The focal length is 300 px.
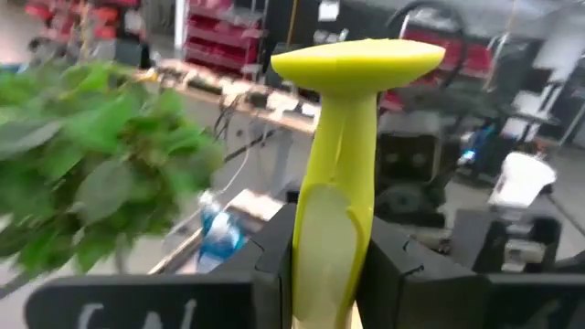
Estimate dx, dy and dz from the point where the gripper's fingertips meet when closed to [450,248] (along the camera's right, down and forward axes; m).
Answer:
(0.095, 0.036, 0.090)

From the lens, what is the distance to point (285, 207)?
100 millimetres

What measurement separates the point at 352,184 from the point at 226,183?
2.587 m

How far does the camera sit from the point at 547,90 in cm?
297.9

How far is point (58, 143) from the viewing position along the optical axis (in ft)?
0.638

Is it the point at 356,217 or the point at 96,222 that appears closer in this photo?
the point at 356,217

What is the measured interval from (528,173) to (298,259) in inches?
134.16

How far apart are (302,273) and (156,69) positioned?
265.1 cm

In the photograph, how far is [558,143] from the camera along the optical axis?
398.0 cm

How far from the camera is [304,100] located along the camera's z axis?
2.441 m

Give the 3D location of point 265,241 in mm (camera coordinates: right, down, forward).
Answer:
(-7, 19, 74)

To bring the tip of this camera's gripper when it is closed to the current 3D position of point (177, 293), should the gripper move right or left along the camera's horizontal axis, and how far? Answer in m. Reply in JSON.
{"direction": "left", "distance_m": 0.024}

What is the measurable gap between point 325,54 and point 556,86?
13.170ft

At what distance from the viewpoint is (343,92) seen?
66 millimetres

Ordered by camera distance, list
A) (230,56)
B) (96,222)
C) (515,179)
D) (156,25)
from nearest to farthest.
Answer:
(96,222)
(515,179)
(230,56)
(156,25)

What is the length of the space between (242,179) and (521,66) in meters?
3.644

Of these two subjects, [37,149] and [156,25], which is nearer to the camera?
[37,149]

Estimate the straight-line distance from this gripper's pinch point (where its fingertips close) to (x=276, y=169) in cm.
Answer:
241.9

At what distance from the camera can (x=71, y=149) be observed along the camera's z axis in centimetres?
19.4

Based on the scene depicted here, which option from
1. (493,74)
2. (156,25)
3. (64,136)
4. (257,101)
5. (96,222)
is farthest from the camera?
(156,25)

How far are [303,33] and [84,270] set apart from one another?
186.40 inches

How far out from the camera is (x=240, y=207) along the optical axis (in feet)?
2.675

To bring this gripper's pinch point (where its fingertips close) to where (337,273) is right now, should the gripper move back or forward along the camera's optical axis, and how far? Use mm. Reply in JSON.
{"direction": "back", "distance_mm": 33}

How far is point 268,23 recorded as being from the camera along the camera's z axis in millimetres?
4570

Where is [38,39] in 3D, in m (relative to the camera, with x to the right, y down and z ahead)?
(-2.491, -1.240, 2.849)

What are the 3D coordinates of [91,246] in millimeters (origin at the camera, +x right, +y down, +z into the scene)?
(-167, 65, 241)

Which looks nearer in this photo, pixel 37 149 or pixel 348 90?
pixel 348 90
